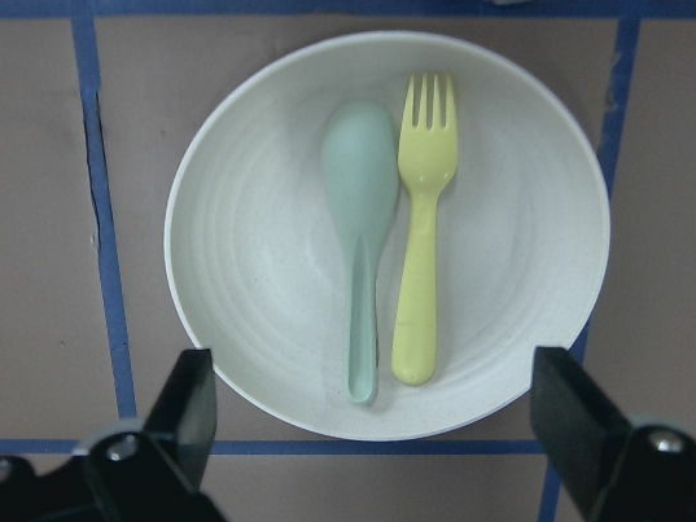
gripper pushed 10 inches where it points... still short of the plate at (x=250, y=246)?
No

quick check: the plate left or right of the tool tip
Left

